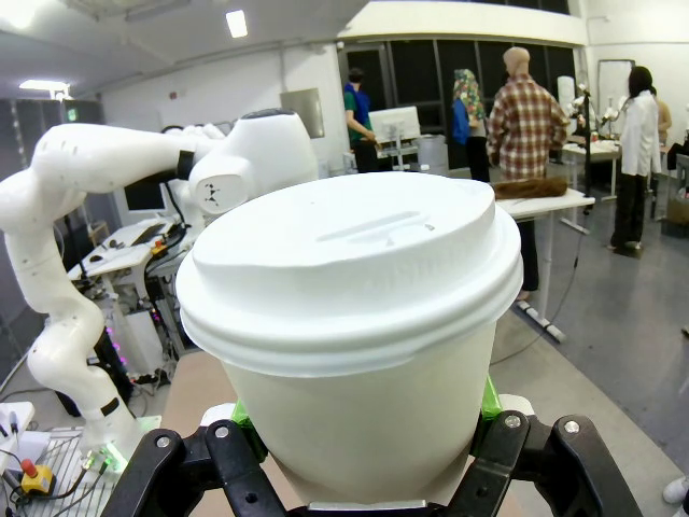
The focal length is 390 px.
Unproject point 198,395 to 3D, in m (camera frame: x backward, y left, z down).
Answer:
(-0.808, 0.329, 0.290)

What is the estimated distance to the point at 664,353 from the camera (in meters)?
1.756

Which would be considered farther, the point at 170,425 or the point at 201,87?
the point at 201,87

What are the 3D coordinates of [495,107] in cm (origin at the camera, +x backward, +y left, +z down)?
(-219.0, -94.2, -99.6)

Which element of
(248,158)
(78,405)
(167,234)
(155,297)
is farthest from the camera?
(167,234)

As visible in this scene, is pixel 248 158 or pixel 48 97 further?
pixel 48 97

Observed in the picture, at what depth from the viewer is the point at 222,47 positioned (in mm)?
4900

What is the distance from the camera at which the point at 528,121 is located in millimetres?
2071

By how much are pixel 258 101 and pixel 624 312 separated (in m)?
5.594

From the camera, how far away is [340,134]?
6.053 metres

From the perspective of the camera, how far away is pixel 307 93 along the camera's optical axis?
571.3cm

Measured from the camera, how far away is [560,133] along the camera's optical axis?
217.7 centimetres

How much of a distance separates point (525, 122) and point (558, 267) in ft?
4.812

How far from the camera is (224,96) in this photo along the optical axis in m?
5.559

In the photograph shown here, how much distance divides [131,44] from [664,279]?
555.1 cm

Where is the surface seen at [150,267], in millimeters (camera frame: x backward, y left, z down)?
(-2117, 1147, 6)

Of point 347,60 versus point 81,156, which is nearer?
point 81,156

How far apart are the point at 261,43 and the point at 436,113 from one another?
3122mm

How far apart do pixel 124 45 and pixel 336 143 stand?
11.965 ft

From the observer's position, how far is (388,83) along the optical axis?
593.0cm

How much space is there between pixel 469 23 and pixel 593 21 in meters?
2.251

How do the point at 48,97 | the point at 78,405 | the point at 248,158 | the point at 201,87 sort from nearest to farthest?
the point at 248,158 → the point at 78,405 → the point at 48,97 → the point at 201,87

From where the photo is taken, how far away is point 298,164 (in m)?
0.483
